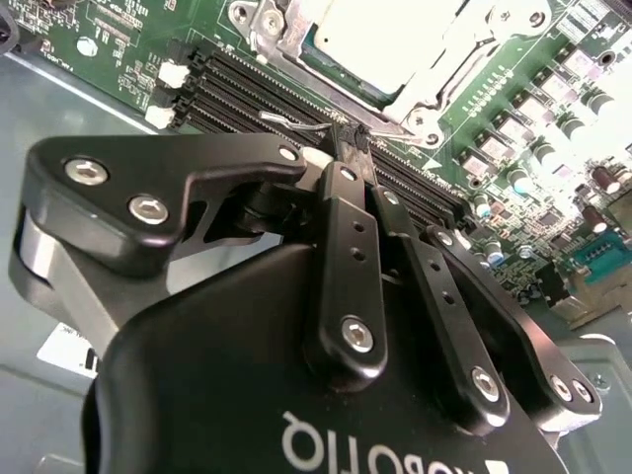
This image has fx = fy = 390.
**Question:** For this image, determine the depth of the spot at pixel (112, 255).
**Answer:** 70 millimetres

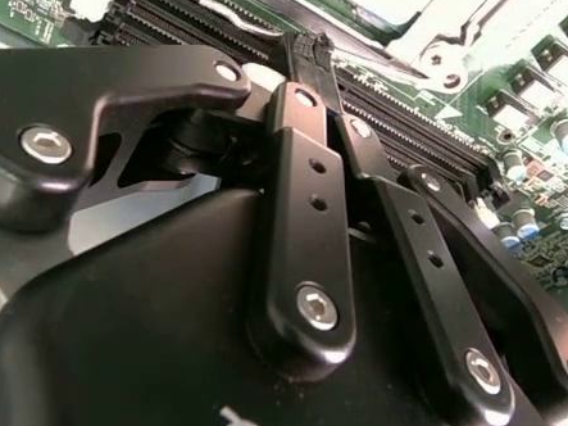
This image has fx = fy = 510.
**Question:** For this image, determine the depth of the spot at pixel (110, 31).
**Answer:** 144 millimetres

